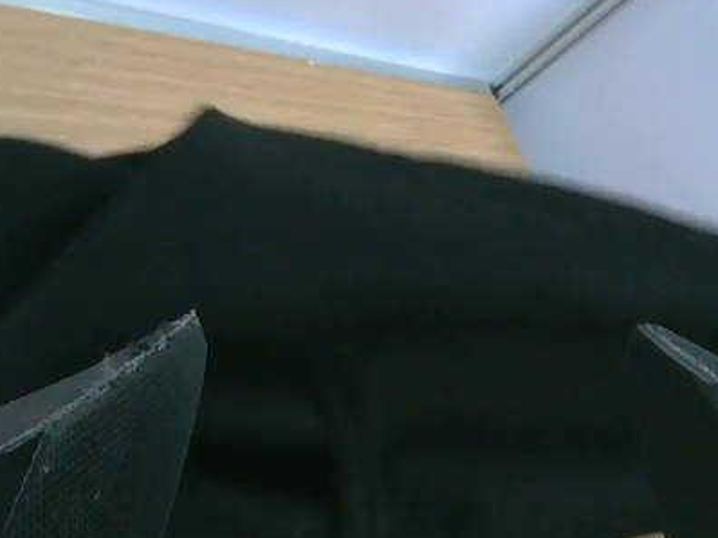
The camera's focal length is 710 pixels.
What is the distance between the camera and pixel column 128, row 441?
It's 0.112 m away.
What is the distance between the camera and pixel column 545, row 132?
It's 1.006 m away.
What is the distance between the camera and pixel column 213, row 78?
It's 0.690 m away.
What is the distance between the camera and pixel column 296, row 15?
It's 0.759 m away.
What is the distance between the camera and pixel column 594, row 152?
It's 0.949 m away.
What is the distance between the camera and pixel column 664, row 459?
It's 0.121 m away.
